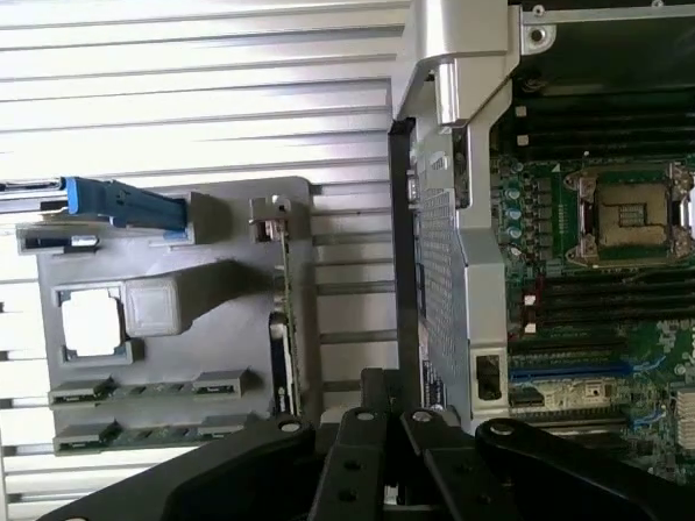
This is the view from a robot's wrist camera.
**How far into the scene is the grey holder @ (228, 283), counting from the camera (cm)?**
34.2

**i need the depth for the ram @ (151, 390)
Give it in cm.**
35.9

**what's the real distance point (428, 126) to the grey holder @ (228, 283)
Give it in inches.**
7.1

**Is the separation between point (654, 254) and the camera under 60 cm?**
Yes.

